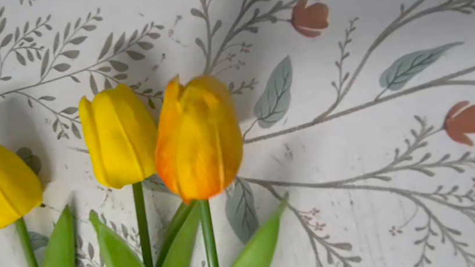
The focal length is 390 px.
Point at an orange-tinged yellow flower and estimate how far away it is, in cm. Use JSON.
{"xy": [200, 145], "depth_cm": 14.3}
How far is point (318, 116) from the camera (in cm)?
16.9
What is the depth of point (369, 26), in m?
0.160
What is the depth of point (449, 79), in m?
0.152
